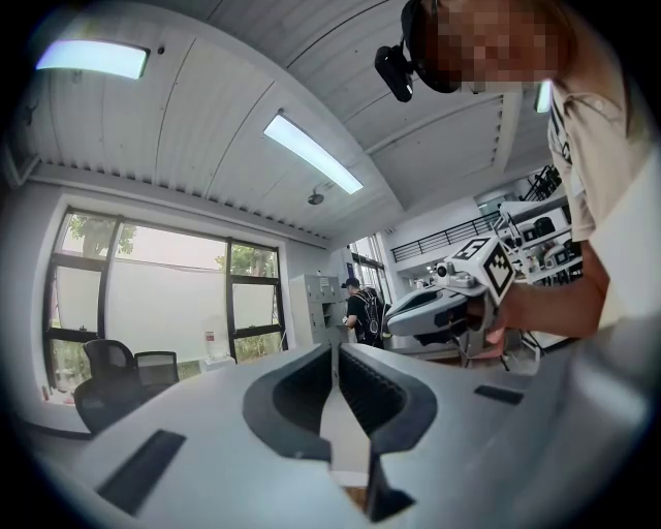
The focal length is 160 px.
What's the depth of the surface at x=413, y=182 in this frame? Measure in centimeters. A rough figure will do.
219 centimeters
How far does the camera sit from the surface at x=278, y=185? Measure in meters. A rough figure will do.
1.93 meters
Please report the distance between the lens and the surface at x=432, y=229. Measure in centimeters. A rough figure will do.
675 centimeters
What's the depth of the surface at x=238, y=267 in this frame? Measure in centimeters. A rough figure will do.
237 centimeters
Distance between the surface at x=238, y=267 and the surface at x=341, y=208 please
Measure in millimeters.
2072 millimeters
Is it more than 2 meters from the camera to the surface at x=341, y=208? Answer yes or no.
yes
